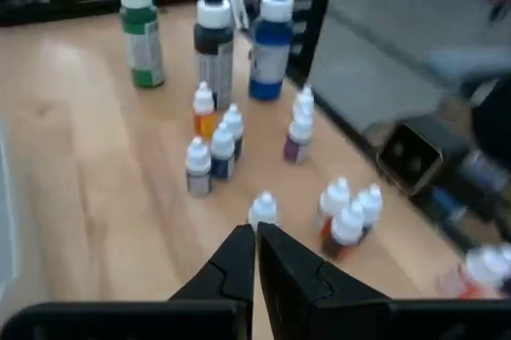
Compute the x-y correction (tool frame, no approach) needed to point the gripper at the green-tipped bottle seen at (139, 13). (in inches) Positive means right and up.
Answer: (-3.3, +3.8)
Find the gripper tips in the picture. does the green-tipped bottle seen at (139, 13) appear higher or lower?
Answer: higher
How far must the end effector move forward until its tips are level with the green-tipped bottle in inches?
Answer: 8.3
